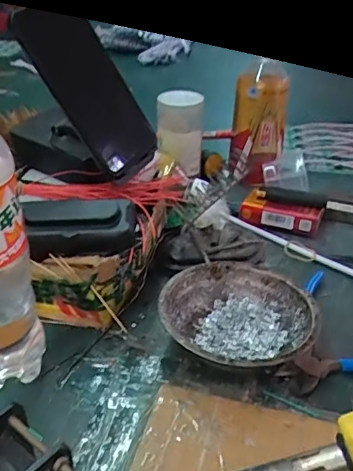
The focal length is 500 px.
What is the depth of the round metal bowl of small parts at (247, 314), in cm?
42.0
